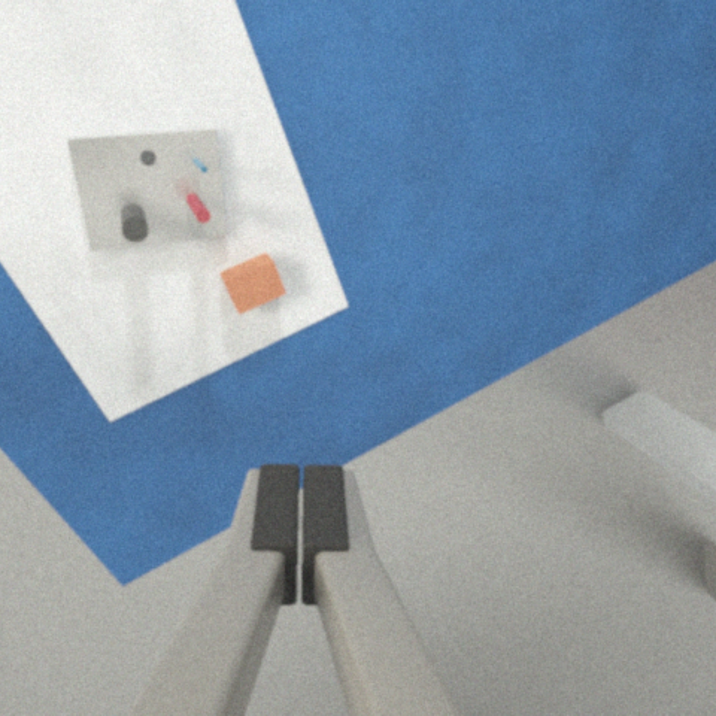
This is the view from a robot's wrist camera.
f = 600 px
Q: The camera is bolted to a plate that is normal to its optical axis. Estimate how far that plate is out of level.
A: 33 deg
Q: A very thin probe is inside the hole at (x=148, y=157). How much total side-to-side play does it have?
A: 1.1 cm
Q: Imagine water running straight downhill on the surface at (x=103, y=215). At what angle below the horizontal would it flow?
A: 0 deg
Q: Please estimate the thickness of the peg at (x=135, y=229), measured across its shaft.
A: 1.7 cm
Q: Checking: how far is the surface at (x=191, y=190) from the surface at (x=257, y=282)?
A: 8.1 cm
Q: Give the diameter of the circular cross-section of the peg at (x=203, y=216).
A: 0.9 cm
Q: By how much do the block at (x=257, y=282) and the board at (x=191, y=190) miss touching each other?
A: 2.7 cm
